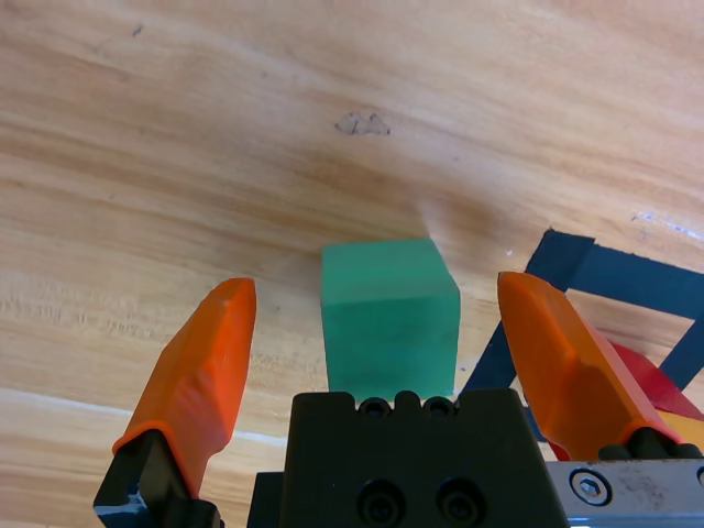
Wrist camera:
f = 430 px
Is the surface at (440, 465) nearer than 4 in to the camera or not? Yes
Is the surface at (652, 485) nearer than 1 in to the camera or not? No
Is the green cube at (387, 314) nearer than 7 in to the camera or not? Yes
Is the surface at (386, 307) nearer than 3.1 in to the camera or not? No
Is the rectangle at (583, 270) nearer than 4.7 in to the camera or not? No
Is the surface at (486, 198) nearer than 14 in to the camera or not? Yes
